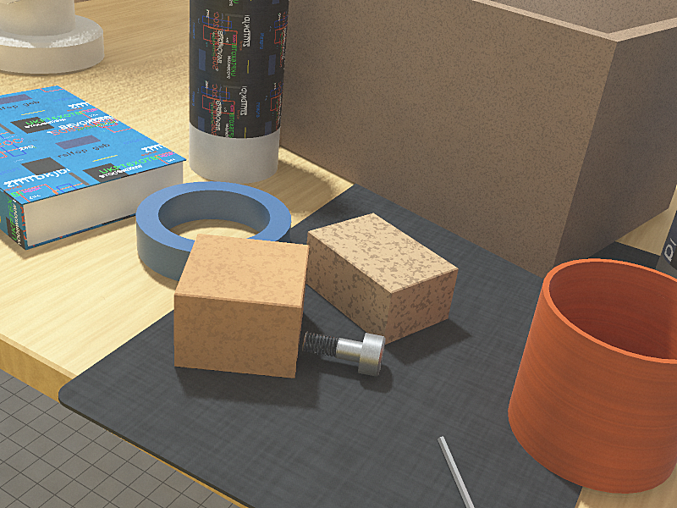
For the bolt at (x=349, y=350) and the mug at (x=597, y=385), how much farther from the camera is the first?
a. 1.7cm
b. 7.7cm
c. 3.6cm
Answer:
b
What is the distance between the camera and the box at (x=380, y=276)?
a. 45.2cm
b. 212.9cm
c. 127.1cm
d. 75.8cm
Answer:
a
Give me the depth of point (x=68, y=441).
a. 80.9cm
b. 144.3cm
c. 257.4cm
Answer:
b
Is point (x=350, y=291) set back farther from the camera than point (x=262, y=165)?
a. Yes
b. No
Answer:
b
